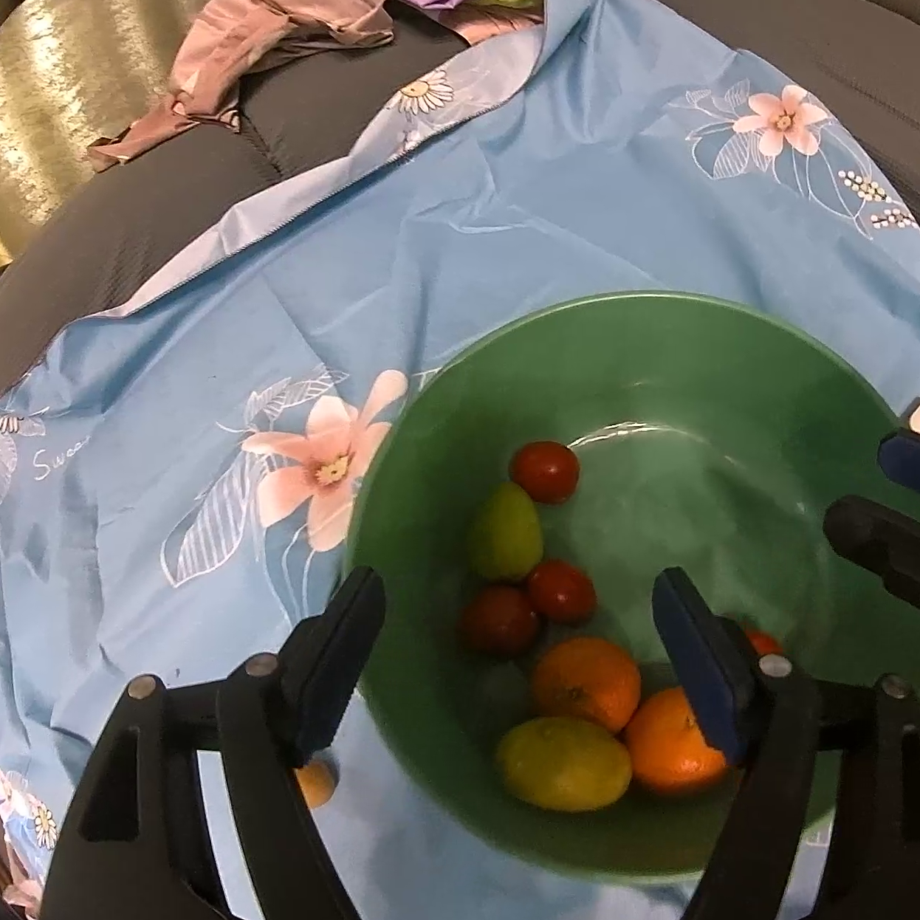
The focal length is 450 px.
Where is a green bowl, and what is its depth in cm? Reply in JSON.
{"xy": [670, 358], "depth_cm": 18.5}
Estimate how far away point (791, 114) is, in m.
0.32
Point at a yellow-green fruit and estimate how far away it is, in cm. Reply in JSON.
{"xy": [563, 764], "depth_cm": 10.8}
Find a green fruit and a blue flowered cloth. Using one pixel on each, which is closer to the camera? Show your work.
Green fruit: at (506, 531), depth ~ 18.1 cm
Blue flowered cloth: at (486, 218), depth ~ 33.7 cm
Depths: 18.1 < 33.7
Answer: green fruit
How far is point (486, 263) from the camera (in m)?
0.31
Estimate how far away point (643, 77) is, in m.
0.39
